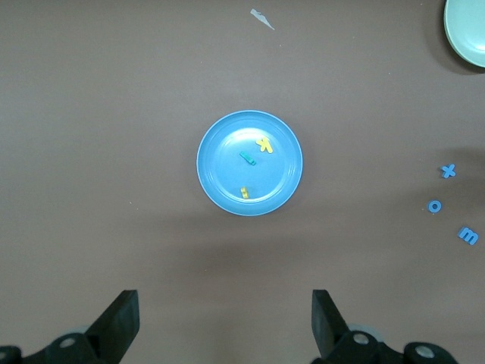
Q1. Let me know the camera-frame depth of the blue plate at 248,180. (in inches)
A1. 22.4 inches from the camera.

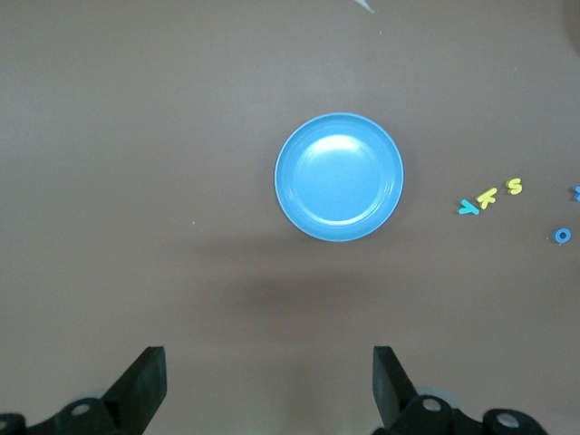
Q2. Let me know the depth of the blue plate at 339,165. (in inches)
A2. 21.8 inches from the camera.

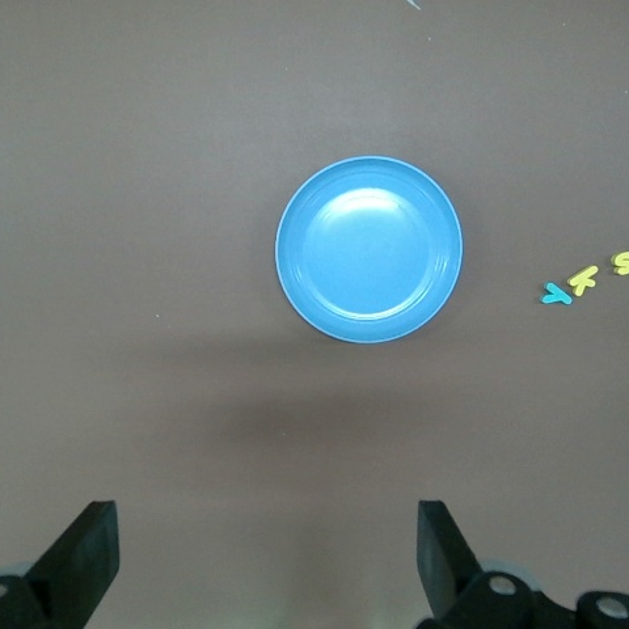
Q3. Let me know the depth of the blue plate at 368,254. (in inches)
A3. 21.9 inches from the camera.

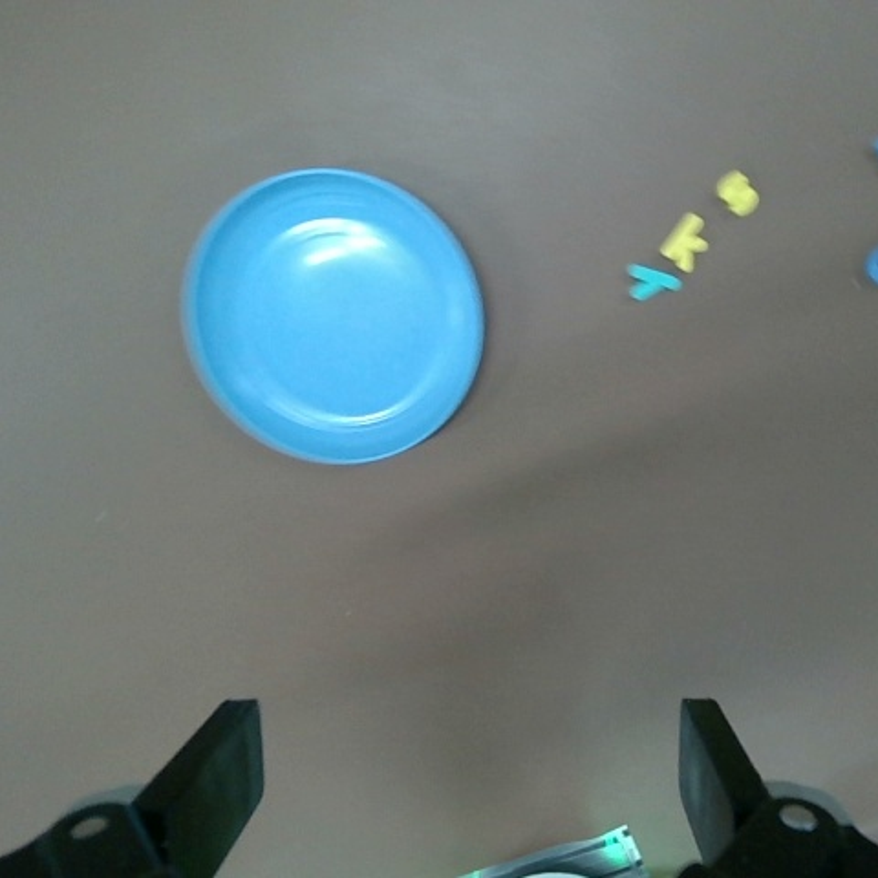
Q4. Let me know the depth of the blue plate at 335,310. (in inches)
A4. 19.3 inches from the camera.

